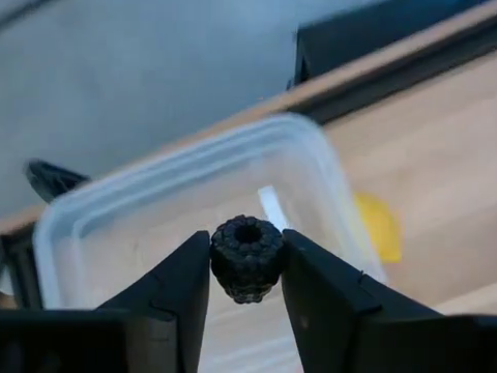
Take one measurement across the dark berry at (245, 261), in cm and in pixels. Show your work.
True size: about 2.6 cm
Opposite edges: (243, 303), (249, 216)
Size in the image = sqrt((249 - 243)^2 + (303 - 216)^2) = 87 px
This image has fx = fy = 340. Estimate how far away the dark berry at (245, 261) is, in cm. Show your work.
Distance = focal length * true size / size in the image = 340 * 2.6 / 87 = 10.2 cm
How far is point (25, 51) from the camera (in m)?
1.367
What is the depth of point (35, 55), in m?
1.352
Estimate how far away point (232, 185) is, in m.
0.264
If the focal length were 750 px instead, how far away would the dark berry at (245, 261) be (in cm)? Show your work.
Distance = focal length * true size / size in the image = 750 * 2.6 / 87 = 22.4 cm
